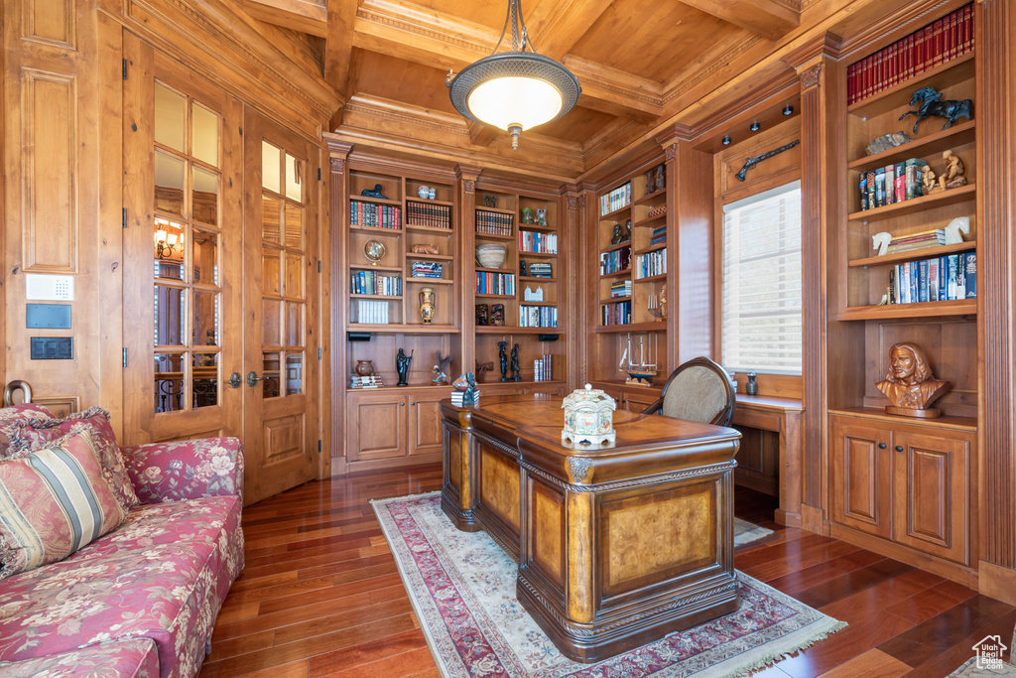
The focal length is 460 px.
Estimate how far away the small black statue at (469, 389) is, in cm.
294.1
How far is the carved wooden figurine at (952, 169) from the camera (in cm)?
244.3
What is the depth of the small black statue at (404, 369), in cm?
462.9
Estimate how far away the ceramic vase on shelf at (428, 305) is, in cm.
478.9
